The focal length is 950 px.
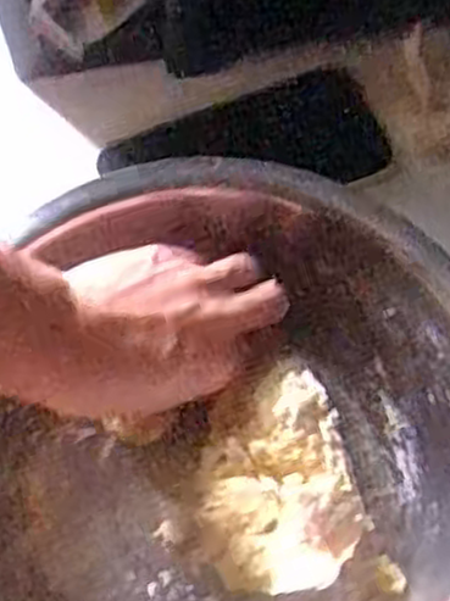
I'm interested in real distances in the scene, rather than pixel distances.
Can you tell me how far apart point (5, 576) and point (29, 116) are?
643 mm

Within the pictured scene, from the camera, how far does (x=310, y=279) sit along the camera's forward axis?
17.76 inches

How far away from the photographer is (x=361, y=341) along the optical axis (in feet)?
1.504

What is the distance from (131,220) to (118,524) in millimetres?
148

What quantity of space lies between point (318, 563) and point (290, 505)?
3.1 centimetres

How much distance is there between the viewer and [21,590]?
437mm

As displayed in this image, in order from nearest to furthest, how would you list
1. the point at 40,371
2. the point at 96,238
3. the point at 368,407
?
1. the point at 40,371
2. the point at 96,238
3. the point at 368,407

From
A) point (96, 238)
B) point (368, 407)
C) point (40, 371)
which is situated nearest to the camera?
point (40, 371)

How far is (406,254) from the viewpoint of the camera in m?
0.419

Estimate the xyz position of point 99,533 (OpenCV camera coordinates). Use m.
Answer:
(-0.061, 0.113, 0.451)

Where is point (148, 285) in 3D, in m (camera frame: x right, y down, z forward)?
(-0.032, -0.006, 0.396)

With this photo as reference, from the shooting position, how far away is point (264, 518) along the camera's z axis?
1.321 feet

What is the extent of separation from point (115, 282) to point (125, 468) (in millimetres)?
112

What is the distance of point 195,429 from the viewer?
462mm

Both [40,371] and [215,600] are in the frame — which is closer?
[40,371]

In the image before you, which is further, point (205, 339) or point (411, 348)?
point (411, 348)

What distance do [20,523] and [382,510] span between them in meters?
0.176

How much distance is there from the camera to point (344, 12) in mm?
549

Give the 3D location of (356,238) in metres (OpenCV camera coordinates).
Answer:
(0.059, -0.028, 0.428)

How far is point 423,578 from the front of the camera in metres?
0.422

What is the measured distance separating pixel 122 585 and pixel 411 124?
296 mm

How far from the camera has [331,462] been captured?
414mm
